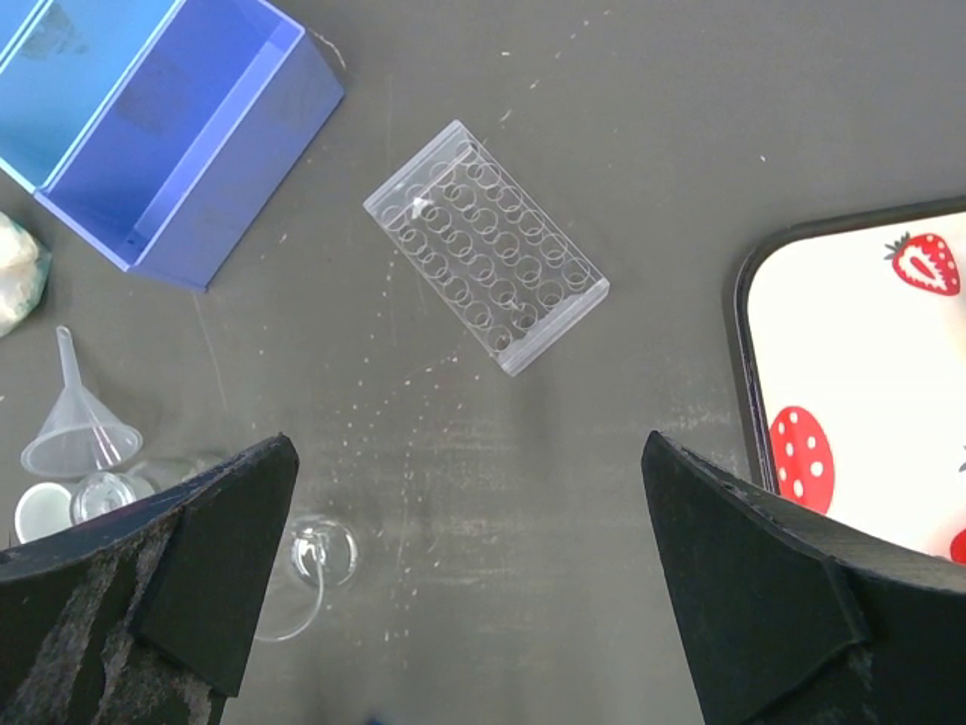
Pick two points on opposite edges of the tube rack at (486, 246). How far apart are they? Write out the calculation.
True span ≈ 8.2 cm
Edges: (436, 292), (535, 204)
Apparent span = sqrt((535 - 436)^2 + (292 - 204)^2) = 132 px
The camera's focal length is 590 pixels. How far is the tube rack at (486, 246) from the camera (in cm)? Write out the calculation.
Depth = focal length * true span / apparent span = 590 * 8.2 / 132 = 36.7 cm
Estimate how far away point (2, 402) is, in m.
0.416
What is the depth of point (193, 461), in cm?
39.1
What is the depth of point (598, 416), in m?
0.353
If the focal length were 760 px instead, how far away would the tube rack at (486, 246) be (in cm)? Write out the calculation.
Depth = focal length * true span / apparent span = 760 * 8.2 / 132 = 47.2 cm
